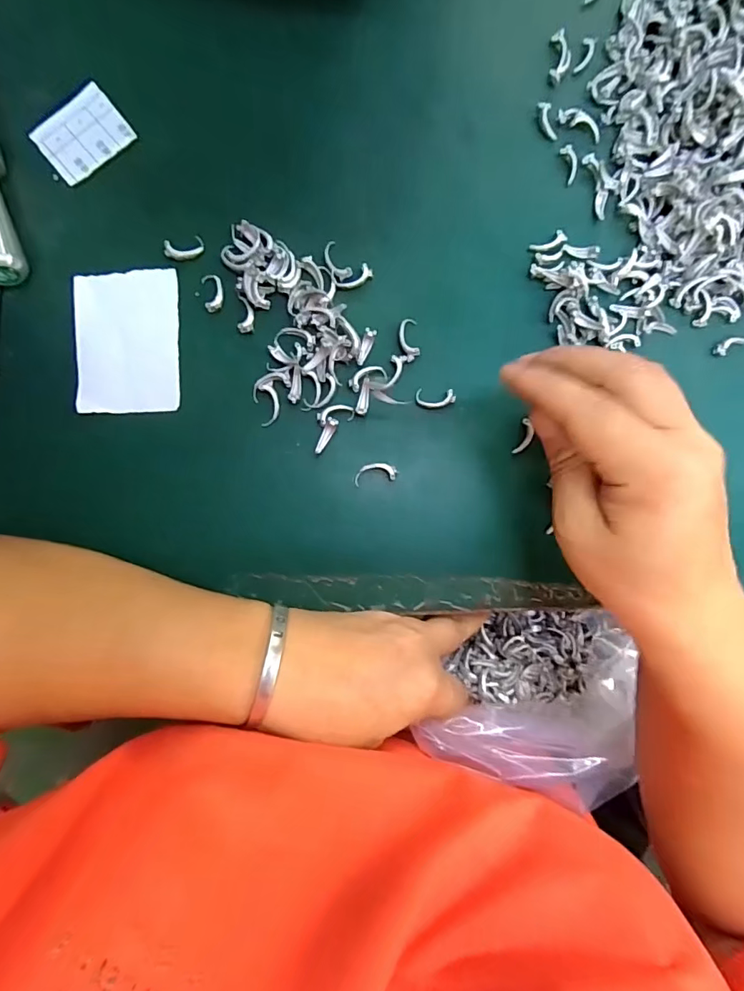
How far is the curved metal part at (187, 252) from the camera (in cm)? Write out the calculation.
Opposite edges: (163, 251), (204, 248)
Actual span: about 2.2 cm
Span in the image = sqrt((204 - 163)^2 + (251 - 248)^2) = 41 px
Focal length: about 480 px
Depth = focal length * actual span / span in the image = 480 * 2.2 / 41 = 25.8 cm
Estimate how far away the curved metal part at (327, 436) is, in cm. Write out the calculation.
Opposite edges: (324, 413), (318, 456)
Actual span: about 2.3 cm
Span in the image = sqrt((324 - 318)^2 + (456 - 413)^2) = 43 px
Depth = focal length * actual span / span in the image = 480 * 2.3 / 43 = 25.7 cm
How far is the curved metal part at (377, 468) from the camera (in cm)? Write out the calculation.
Opposite edges: (354, 477), (397, 471)
Actual span: about 2.3 cm
Span in the image = sqrt((397 - 354)^2 + (477 - 471)^2) = 43 px
Depth = focal length * actual span / span in the image = 480 * 2.3 / 43 = 25.7 cm
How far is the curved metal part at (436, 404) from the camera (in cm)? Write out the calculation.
Opposite edges: (414, 400), (456, 399)
Actual span: about 2.3 cm
Span in the image = sqrt((456 - 414)^2 + (400 - 399)^2) = 42 px
Depth = focal length * actual span / span in the image = 480 * 2.3 / 42 = 26.3 cm
